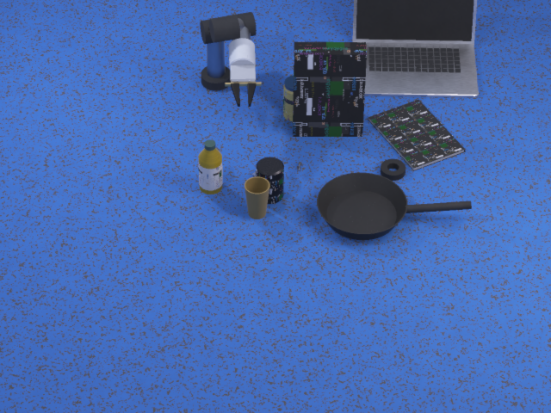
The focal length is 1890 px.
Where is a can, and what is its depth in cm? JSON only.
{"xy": [274, 176], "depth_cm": 497.6}
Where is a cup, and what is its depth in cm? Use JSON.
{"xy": [256, 196], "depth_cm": 493.3}
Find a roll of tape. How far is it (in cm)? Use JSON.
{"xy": [393, 165], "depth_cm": 514.7}
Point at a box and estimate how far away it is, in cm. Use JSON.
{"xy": [329, 89], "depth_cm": 513.1}
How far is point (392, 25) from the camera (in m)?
5.52
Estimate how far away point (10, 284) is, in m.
4.82
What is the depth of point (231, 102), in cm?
535.4
